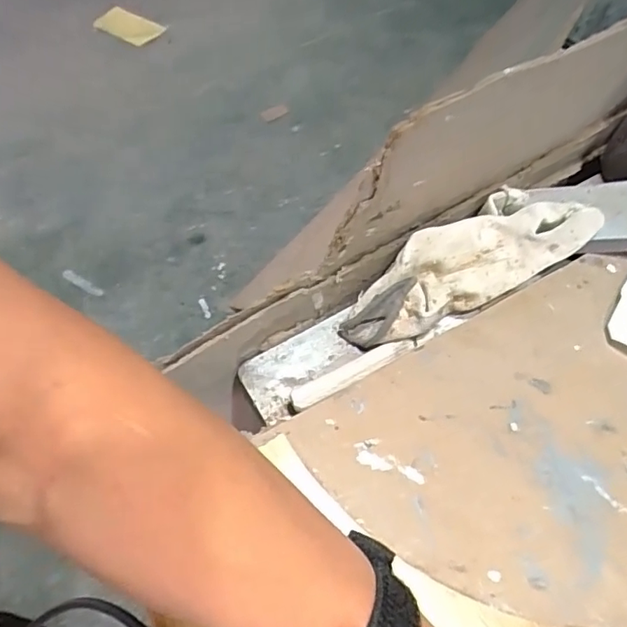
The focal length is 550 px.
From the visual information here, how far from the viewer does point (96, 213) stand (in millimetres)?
1416

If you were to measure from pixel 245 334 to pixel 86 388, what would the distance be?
18.1cm

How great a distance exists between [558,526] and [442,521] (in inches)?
2.37

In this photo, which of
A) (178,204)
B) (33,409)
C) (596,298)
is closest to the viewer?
(33,409)

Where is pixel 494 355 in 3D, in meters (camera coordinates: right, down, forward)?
(0.111, 0.026, 0.336)

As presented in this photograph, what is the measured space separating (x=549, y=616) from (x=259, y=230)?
1157mm

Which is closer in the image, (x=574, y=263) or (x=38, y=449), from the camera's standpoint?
(x=38, y=449)

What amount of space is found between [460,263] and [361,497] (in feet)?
0.546

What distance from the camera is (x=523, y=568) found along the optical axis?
273mm

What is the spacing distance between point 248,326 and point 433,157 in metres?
0.151

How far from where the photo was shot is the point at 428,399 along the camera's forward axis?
315mm

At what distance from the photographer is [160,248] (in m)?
1.311

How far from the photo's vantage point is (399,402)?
1.028ft

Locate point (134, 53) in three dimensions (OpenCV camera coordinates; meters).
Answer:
(-0.564, -0.820, 1.730)

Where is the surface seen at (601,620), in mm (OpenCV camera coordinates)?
(138, 147, 262)

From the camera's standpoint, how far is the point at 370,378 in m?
0.322

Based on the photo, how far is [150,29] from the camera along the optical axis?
1.723 meters

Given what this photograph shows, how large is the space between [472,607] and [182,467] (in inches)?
6.91

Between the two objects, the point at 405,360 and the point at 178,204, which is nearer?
the point at 405,360

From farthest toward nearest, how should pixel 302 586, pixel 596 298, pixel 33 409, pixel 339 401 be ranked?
pixel 596 298 > pixel 339 401 > pixel 302 586 > pixel 33 409

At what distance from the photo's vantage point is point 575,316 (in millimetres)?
352

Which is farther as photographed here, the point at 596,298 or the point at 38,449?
the point at 596,298

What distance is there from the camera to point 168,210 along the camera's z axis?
1391 mm
